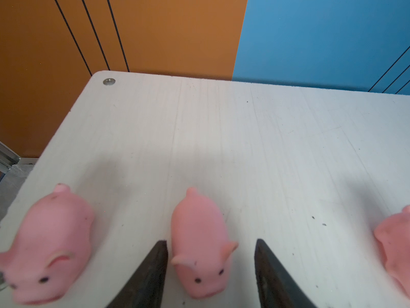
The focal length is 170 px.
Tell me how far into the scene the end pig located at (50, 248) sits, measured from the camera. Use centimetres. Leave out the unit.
8.0
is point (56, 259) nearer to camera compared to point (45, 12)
yes
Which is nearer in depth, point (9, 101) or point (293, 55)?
point (293, 55)
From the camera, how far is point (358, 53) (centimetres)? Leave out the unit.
31.2
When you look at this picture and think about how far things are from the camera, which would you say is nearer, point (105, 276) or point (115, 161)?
point (105, 276)
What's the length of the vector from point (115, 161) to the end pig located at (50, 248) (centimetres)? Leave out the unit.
6.4
